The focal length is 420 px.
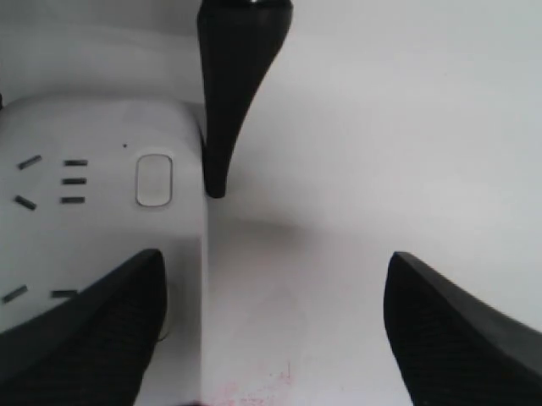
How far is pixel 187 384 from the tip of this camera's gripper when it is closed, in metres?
0.038

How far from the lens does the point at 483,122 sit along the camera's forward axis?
19.0 centimetres

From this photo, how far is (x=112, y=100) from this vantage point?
14.8 centimetres

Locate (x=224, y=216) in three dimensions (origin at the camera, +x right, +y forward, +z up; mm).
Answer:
(-18, 167, -12)

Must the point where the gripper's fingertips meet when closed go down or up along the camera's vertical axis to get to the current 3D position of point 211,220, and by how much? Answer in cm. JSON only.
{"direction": "up", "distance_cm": 2.0}

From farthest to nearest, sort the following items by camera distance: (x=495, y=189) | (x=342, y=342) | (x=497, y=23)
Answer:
(x=497, y=23) > (x=495, y=189) > (x=342, y=342)

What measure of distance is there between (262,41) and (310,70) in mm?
81

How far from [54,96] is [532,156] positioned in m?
0.197

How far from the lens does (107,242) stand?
0.134m

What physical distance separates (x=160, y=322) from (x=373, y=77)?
5.47 inches

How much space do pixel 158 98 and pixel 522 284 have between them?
161 millimetres

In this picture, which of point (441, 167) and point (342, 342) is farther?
point (441, 167)

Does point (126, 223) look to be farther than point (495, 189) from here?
No

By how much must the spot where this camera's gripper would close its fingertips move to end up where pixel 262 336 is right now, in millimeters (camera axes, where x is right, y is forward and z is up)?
(-4, 37, -23)

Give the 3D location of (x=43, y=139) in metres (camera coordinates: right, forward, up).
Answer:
(-0.076, 0.141, 0.016)

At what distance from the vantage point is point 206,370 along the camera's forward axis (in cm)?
15.2

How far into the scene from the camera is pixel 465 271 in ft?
0.562

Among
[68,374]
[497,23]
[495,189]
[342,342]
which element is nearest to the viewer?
[68,374]

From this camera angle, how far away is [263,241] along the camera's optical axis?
0.545 feet

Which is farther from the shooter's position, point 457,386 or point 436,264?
point 436,264

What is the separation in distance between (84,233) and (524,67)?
0.671ft

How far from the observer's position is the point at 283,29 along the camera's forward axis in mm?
111

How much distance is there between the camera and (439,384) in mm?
87

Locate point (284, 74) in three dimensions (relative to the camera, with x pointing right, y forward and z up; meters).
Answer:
(0.006, 0.187, 0.050)

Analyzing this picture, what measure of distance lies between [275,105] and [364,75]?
44mm

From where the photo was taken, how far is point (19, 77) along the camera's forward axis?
0.173 m

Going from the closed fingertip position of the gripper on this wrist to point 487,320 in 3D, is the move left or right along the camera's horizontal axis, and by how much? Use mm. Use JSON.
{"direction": "right", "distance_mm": 40}
